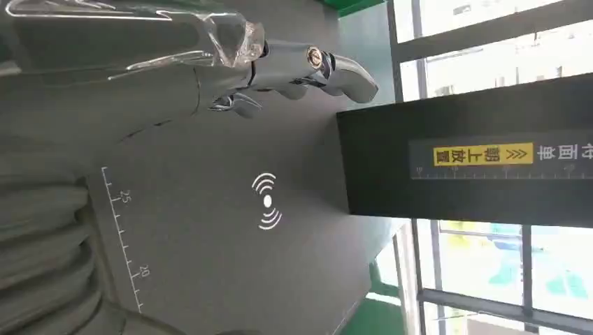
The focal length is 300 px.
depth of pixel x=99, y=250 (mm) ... 187
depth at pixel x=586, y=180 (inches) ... 11.9
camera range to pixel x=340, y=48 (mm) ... 482
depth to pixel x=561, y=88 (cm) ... 30.0
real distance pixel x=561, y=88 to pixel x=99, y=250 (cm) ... 42.4
